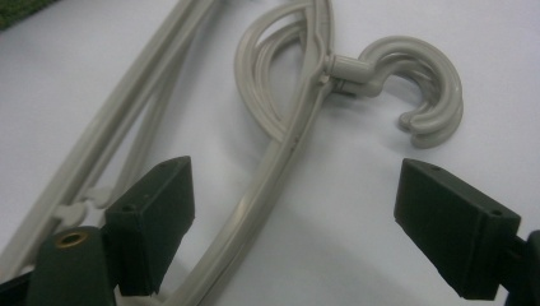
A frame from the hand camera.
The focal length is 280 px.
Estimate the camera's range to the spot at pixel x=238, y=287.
The camera is 13.4 centimetres from the spot at pixel x=238, y=287.
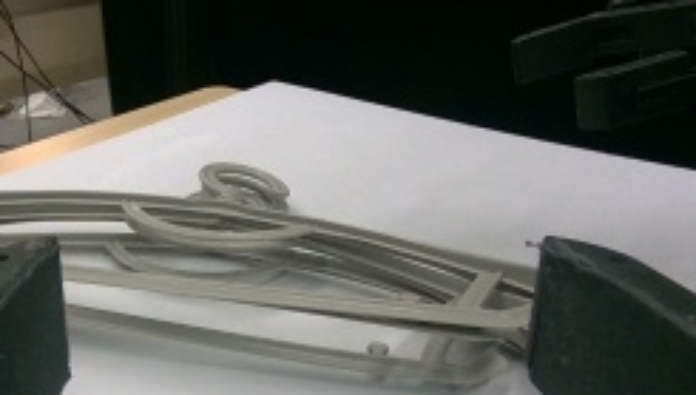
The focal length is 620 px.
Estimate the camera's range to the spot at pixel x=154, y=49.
The camera is 152.2 centimetres from the spot at pixel x=154, y=49.
